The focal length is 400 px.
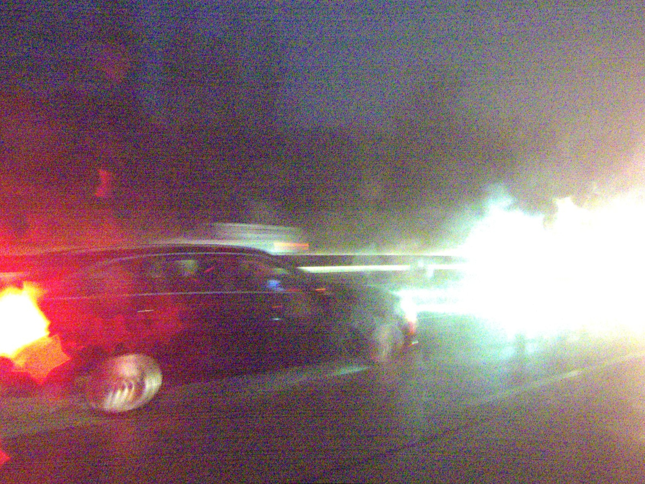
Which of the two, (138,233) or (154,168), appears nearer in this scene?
(138,233)

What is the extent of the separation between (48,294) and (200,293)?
46.6 inches

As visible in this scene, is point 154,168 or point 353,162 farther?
point 353,162

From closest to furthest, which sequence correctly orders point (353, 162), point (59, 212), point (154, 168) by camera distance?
point (59, 212) → point (154, 168) → point (353, 162)

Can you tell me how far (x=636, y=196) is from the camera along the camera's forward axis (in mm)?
21238

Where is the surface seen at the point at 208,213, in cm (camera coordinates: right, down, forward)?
(-746, -176, 2628)

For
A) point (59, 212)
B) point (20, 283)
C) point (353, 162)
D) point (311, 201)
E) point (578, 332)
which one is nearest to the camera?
point (20, 283)

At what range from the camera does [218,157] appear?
28.6 metres

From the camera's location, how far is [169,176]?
26321mm

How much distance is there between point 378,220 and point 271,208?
346 inches

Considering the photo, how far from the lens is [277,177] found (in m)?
27.5

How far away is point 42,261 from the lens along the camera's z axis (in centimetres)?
340

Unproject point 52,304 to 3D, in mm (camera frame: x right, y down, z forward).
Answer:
(-2113, 471, 3174)

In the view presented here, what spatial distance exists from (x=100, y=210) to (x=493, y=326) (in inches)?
991

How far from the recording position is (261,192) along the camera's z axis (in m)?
27.8

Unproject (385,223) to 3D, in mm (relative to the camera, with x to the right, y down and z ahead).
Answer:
(5148, -1456, 31927)

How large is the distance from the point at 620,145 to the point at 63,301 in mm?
25774

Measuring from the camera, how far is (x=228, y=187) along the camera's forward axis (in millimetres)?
27794

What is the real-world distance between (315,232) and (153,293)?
572 inches

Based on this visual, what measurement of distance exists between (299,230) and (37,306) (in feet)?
48.5

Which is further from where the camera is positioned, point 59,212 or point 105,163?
point 105,163

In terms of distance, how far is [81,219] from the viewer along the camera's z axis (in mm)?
22652

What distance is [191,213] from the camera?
26.8 m
